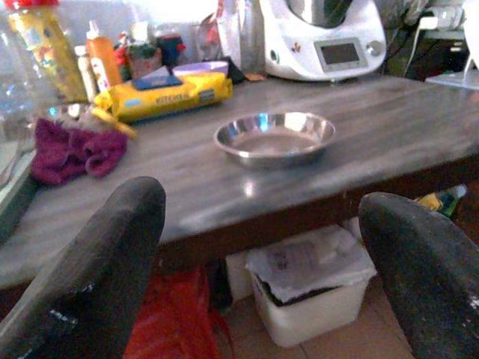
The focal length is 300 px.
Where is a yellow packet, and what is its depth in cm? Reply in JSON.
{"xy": [202, 89], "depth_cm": 58.3}
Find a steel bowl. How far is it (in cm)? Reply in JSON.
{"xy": [263, 140], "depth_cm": 41.9}
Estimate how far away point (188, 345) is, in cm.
56.0
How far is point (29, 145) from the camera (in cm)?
44.3
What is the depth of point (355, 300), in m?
0.877
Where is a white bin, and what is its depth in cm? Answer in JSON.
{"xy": [292, 324], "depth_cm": 85.5}
